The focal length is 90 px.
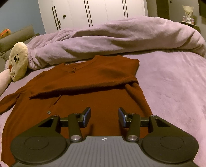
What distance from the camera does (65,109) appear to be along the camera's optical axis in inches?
8.41

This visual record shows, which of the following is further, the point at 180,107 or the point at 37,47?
the point at 37,47

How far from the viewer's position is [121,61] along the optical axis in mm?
339

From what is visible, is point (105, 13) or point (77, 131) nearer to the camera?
point (77, 131)

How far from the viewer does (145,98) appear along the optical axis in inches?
7.79

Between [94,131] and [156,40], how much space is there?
1.467 feet

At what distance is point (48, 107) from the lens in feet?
0.751

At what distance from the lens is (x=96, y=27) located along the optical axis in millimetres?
441

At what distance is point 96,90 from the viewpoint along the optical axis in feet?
0.836

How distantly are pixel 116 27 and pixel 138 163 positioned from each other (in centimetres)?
48.4

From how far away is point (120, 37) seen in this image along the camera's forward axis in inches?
15.73

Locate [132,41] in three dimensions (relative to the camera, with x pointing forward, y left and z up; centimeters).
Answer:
(38.2, -12.6, 20.1)

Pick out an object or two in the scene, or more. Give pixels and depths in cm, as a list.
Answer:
- sweater [79, 92]: 25.8 cm

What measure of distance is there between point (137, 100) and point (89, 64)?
0.875 ft

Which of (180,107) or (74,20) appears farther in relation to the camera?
(74,20)

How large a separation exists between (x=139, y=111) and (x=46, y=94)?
280mm

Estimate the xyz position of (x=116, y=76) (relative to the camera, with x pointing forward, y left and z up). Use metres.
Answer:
(0.263, -0.034, 0.029)

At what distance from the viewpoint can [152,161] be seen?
3.3 centimetres
